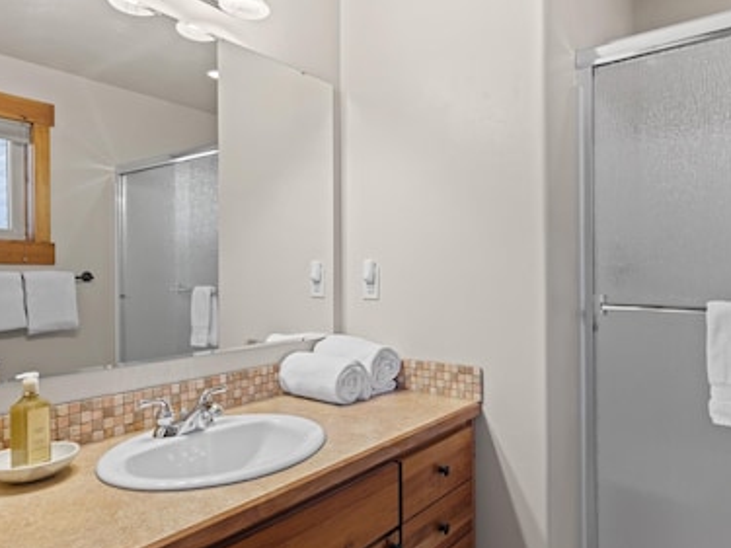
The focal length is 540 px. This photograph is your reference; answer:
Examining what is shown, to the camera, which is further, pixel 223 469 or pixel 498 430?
pixel 498 430

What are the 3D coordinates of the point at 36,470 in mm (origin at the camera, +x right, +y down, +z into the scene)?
(-618, 370, 1016)

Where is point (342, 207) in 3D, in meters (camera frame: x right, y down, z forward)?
(-0.09, -0.25, 2.01)

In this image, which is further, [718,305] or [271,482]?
[718,305]

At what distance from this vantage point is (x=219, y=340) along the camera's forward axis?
163cm

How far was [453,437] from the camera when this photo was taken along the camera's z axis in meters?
1.56

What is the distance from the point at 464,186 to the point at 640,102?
0.59 m

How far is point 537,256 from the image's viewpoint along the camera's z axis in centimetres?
154

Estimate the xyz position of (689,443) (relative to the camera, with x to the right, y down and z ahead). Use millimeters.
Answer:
(956, 501, 1596)

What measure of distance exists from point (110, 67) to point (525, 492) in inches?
64.3

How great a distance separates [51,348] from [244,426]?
50cm

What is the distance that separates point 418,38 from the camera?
5.92ft

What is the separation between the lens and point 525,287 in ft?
5.14

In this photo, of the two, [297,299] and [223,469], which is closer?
[223,469]

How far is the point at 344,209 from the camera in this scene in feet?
6.58

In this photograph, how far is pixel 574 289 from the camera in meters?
1.73

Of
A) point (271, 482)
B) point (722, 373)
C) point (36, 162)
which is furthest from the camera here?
point (722, 373)

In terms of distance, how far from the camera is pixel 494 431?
1.64 metres

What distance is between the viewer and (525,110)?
1.57m

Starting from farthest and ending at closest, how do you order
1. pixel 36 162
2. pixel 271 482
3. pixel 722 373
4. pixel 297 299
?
pixel 297 299 > pixel 722 373 > pixel 36 162 > pixel 271 482

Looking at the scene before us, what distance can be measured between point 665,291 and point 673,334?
0.42ft

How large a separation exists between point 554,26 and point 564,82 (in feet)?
0.55

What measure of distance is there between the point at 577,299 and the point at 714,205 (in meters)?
0.46
